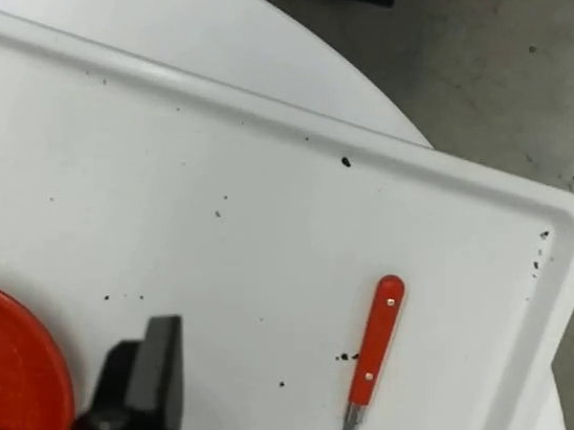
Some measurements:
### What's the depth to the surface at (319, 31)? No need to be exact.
That's 118cm.

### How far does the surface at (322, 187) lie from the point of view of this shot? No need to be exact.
49cm from the camera.

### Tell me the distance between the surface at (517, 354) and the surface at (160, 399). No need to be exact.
roughly 42cm

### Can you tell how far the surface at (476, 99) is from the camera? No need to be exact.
The camera is 121cm from the surface at (476, 99).

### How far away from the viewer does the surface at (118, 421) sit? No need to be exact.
About 11cm.

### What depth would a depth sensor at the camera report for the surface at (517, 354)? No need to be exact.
Close to 51cm.

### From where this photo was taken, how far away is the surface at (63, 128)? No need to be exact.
I'd estimate 46cm.

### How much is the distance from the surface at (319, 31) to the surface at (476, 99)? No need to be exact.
The distance is about 26cm.

